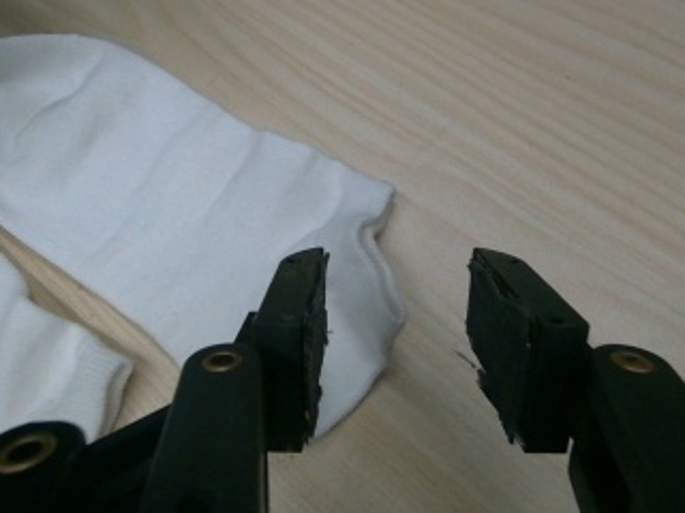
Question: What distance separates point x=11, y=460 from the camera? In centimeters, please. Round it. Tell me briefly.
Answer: Point x=11, y=460 is at a depth of 6 centimeters.

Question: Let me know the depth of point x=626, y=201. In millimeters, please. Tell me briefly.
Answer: The camera is separated from point x=626, y=201 by 158 millimeters.

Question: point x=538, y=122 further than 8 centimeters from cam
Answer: yep

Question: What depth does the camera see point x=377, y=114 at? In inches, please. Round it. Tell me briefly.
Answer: The depth of point x=377, y=114 is 7 inches.

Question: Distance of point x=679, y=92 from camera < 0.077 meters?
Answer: nope

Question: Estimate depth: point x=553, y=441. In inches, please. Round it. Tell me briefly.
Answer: Point x=553, y=441 lies at roughly 3 inches from the camera.

